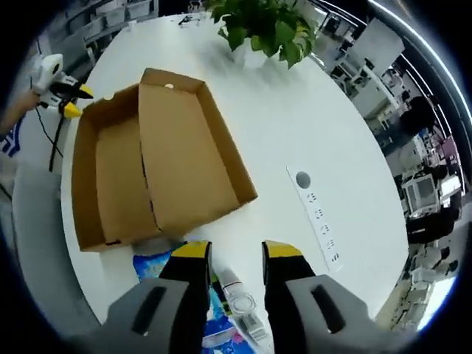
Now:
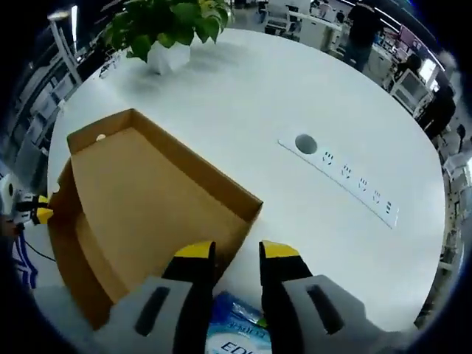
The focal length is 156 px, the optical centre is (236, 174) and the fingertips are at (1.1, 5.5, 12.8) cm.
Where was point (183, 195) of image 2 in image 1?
[209, 167]
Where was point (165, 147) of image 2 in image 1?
[217, 125]
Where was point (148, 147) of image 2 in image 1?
[201, 117]
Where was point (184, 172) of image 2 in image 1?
[218, 150]
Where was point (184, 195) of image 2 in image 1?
[210, 168]
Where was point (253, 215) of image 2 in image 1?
[245, 201]
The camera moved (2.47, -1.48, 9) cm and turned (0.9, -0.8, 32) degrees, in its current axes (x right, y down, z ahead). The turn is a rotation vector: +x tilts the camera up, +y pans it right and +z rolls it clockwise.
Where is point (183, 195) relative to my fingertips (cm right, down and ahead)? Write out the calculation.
Match in image 1: (209, 167)
Lens distortion: too large to triangulate
Depth ≈ 19.4 cm
Right of the camera ≈ -7.0 cm
Down from the camera ≈ 2.7 cm
From the fingertips = (right, down, depth) - fingertips = (-7.0, 2.7, 19.4) - (1.1, 5.5, 12.8) = (-8.1, -2.8, 6.6) cm
Between the fingers? no
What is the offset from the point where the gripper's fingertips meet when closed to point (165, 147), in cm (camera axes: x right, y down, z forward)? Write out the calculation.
Match in image 1: (217, 125)
Lens distortion: too large to triangulate
Depth ≈ 21.8 cm
Right of the camera ≈ -10.8 cm
Down from the camera ≈ -4.2 cm
From the fingertips = (right, down, depth) - fingertips = (-10.8, -4.2, 21.8) - (1.1, 5.5, 12.8) = (-11.9, -9.7, 9.0) cm
Between the fingers? no
